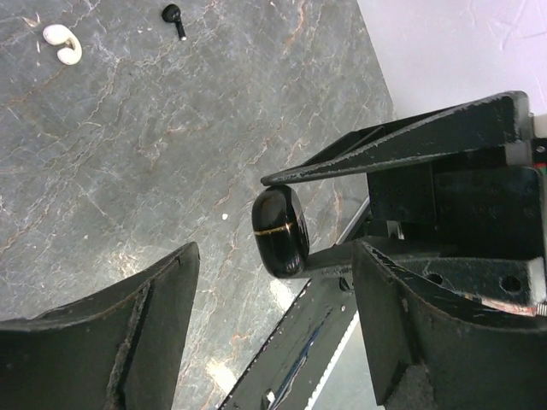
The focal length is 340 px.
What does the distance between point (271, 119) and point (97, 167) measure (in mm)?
216

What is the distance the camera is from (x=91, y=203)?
0.879 ft

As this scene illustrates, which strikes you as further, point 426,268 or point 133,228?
point 133,228

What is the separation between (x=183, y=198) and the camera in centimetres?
32.6

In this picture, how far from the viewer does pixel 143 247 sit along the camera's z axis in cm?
29.5

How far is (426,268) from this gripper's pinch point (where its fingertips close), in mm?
77

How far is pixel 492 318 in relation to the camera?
71mm

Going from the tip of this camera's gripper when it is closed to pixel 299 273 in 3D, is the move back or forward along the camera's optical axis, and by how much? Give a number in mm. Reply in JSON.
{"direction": "forward", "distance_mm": 23}

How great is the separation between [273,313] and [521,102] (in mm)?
333

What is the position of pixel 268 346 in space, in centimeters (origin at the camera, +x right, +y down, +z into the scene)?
(-1.1, 16.4, 39.1)

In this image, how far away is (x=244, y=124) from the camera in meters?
0.386

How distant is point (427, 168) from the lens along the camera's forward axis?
182mm

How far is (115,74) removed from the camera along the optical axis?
0.940 feet

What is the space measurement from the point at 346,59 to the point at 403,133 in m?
0.447

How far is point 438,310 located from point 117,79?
0.306 meters

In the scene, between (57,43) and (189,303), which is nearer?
(189,303)

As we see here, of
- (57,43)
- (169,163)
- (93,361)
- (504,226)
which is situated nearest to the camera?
(93,361)

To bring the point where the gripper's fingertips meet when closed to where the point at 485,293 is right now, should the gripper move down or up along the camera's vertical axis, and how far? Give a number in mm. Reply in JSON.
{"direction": "down", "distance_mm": 21}

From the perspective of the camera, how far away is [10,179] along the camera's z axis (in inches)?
9.14

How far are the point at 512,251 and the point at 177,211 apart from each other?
26.6cm

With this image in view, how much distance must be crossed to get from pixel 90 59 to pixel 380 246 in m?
0.270

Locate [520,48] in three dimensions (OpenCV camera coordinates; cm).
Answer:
(39.2, -25.7, 53.8)

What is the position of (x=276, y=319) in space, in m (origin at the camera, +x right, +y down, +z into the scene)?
(-0.002, 0.138, 0.405)

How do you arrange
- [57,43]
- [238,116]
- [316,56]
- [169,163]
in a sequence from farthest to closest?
[316,56]
[238,116]
[169,163]
[57,43]

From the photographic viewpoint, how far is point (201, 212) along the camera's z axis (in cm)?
34.0

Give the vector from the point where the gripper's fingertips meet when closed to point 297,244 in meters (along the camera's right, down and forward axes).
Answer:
(0.011, 0.000, 0.012)

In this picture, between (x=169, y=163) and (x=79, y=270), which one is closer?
(x=79, y=270)
